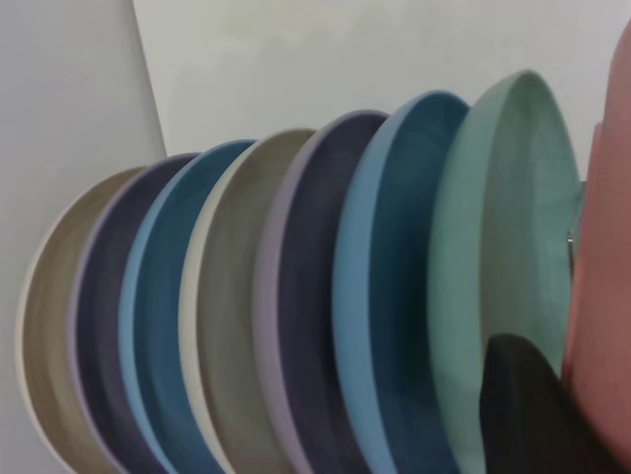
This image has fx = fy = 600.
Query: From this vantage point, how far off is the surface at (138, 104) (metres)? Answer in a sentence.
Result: The surface at (138, 104) lies at roughly 0.483 m from the camera.
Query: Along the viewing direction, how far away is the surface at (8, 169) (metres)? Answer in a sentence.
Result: The scene depth at the surface at (8, 169) is 0.425 m.
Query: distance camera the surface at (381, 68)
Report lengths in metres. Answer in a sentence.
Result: In camera coordinates, the surface at (381, 68) has a depth of 0.395 m.
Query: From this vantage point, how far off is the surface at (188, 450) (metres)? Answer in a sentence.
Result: The z-distance from the camera to the surface at (188, 450) is 0.232 m.
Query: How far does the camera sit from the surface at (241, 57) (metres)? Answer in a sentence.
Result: The surface at (241, 57) sits 0.439 m from the camera.
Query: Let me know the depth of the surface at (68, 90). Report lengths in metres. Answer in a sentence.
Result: The photo places the surface at (68, 90) at a depth of 0.456 m.
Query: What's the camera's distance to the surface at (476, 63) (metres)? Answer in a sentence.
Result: The depth of the surface at (476, 63) is 0.368 m.
